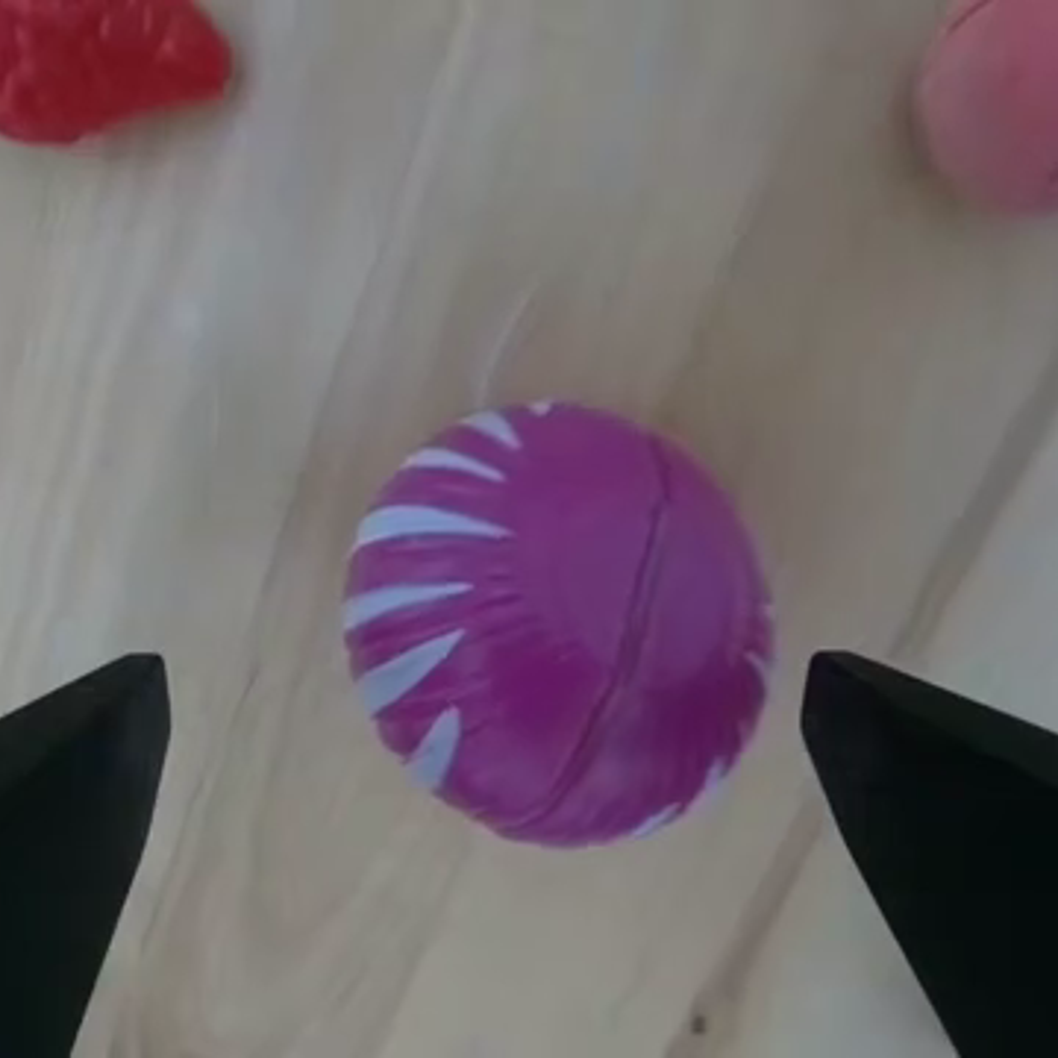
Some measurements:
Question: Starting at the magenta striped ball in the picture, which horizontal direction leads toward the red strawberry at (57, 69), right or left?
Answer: Left

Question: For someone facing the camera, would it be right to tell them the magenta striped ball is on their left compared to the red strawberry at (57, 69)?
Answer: Yes

